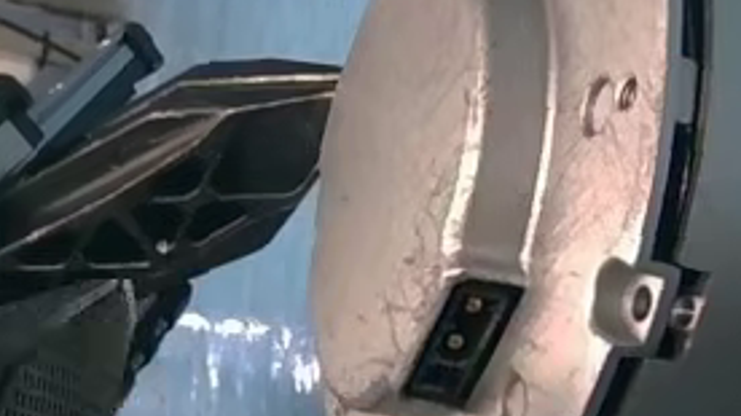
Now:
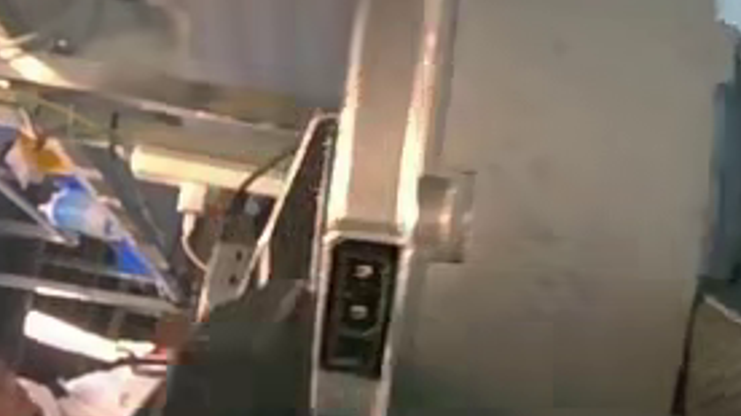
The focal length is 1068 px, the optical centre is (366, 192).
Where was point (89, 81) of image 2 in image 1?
out of view
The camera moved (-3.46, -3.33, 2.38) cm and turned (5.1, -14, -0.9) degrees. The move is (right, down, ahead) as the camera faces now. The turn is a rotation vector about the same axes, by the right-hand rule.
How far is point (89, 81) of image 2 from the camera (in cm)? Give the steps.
Same point in image 1: out of view, so can't triangulate
Depth by eye ≈ 91.5 cm
